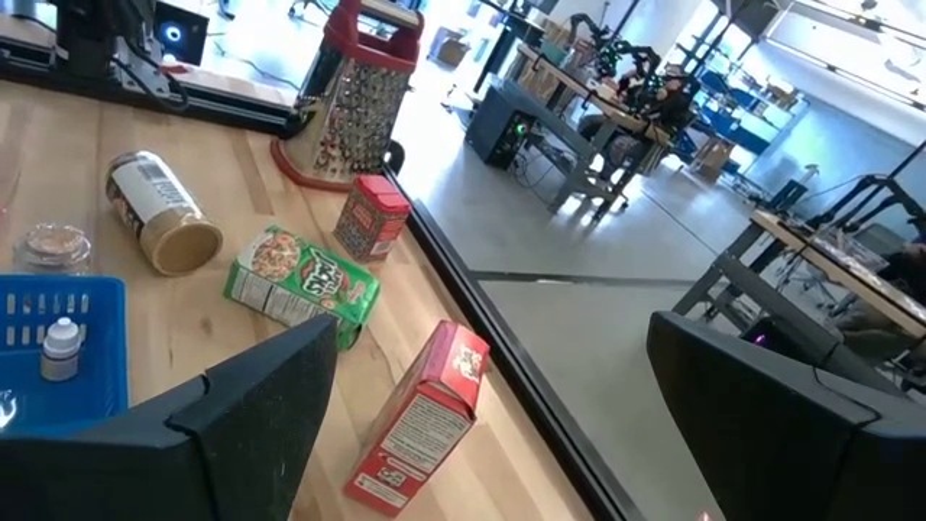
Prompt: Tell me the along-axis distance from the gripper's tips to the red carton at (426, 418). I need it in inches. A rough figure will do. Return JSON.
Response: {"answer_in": 5}

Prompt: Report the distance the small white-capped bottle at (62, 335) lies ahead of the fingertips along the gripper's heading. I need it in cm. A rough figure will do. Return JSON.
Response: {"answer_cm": 15}

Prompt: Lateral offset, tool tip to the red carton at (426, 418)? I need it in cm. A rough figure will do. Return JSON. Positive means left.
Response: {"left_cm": 3}

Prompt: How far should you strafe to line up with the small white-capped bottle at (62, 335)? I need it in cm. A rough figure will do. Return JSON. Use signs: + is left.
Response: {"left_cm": 25}

